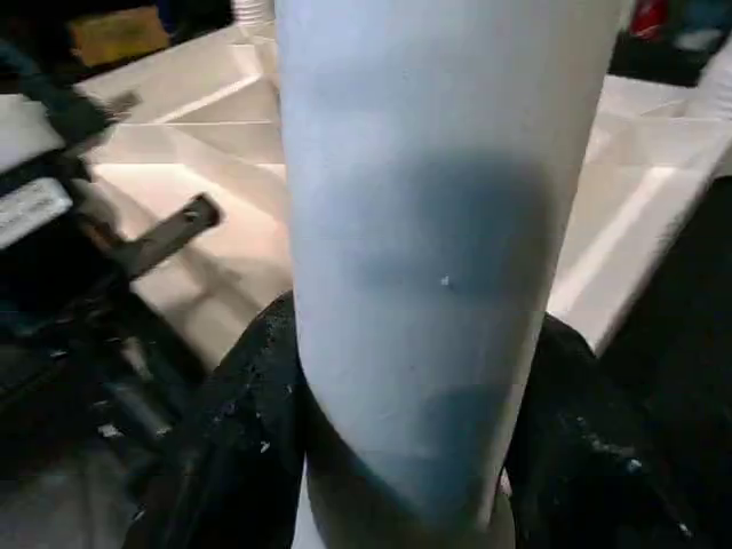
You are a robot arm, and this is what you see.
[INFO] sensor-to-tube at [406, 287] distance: 5.2cm
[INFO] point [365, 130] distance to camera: 4.5cm
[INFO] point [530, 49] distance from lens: 4.1cm
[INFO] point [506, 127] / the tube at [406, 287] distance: 2.0cm
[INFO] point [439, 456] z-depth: 6.5cm
